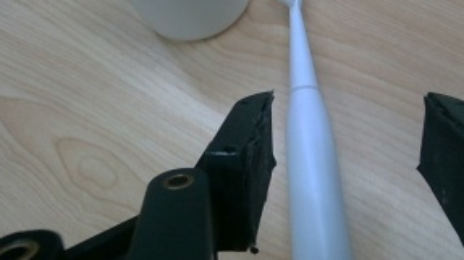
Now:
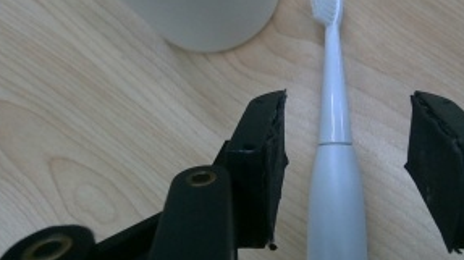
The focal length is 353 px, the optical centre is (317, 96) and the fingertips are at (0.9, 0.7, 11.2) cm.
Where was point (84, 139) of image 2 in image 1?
[88, 121]
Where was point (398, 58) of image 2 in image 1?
[353, 29]
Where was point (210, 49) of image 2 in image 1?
[195, 37]
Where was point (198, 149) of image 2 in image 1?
[189, 118]
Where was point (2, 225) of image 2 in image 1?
[12, 200]
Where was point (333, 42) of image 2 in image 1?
[296, 18]
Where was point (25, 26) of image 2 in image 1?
[37, 40]
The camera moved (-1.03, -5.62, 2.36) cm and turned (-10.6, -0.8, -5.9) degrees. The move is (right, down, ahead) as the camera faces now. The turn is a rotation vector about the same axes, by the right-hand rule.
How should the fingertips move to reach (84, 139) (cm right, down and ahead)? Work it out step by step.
In image 1: (88, 121)
Lens distortion: small
Corrected for the turn = (88, 121) rotated by (10.6, 0.8, 5.9) degrees = (95, 32)
Shift in y = 32 - 139 = -107 px
Pixels from centre = 32 - 96 = -64 px
Depth = (focal length * move down - pixels from centre * move ahead) / shift = (353 * (-5.62) - (-64) * 2.36) / (-107) = (-1983.86 - (-151.04)) / (-107) = -1832.82 / (-107) = 17.1 cm
Right of the camera = (x - centre x) * depth / focal length = (84 - 317) * 17.1 / 353 = -11.3 cm
Down from the camera = (y - centre y) * depth / focal length = (139 - 96) * 17.1 / 353 = 2.1 cm
Offset = (right, down, depth) - fingertips = (-11.3, 2.1, 17.1) - (0.9, 0.7, 11.2) = (-12.2, 1.4, 5.9) cm
Would the fingertips close on that exact spot? no
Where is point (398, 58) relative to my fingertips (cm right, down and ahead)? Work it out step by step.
In image 1: (353, 29)
Lens distortion: small
Corrected for the turn = (353, 29) rotated by (10.6, 0.8, 5.9) degrees = (371, -37)
Shift in y = -37 - 58 = -95 px
Pixels from centre = -37 - 96 = -133 px
Depth = (focal length * move down - pixels from centre * move ahead) / shift = (353 * (-5.62) - (-133) * 2.36) / (-95) = (-1983.86 - (-313.88)) / (-95) = -1669.98 / (-95) = 17.6 cm
Right of the camera = (x - centre x) * depth / focal length = (398 - 317) * 17.6 / 353 = 4.0 cm
Down from the camera = (y - centre y) * depth / focal length = (58 - 96) * 17.6 / 353 = -1.9 cm
Offset = (right, down, depth) - fingertips = (4.0, -1.9, 17.6) - (0.9, 0.7, 11.2) = (3.1, -2.6, 6.4) cm
Would the fingertips close on that exact spot? no
